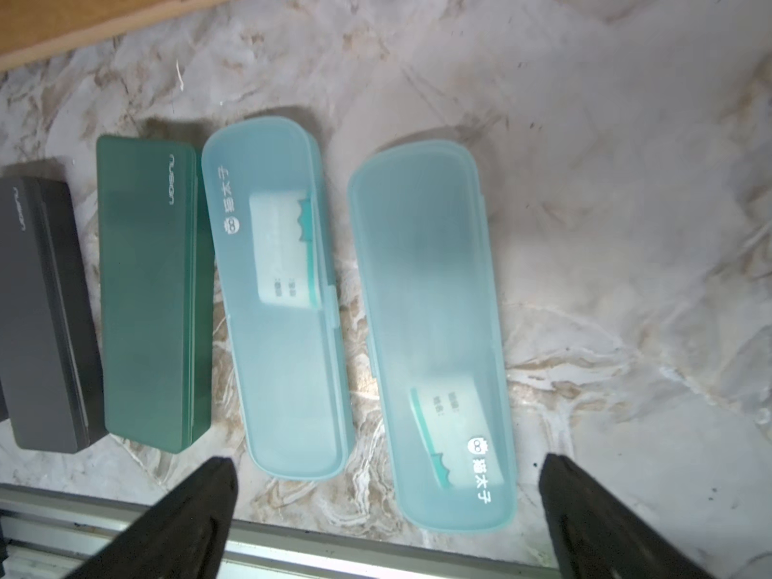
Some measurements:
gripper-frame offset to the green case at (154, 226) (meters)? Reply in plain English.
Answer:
That's 0.151 metres left, 0.029 metres up and 0.136 metres forward.
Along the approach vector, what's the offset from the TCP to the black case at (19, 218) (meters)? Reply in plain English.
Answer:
About 0.158 metres, forward only.
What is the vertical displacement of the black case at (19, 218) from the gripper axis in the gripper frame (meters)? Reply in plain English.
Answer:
Jog 0.027 metres up.
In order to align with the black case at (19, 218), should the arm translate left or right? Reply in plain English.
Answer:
left
